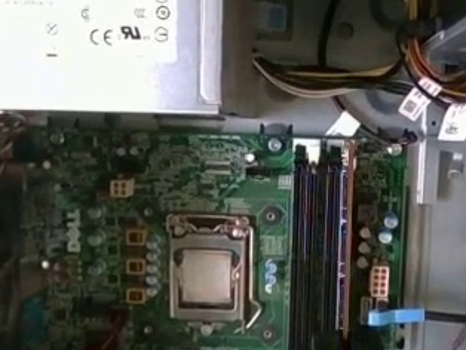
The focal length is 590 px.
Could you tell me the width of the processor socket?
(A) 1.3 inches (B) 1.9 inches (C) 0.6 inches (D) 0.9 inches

B

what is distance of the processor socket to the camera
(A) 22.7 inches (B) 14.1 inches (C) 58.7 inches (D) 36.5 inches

B

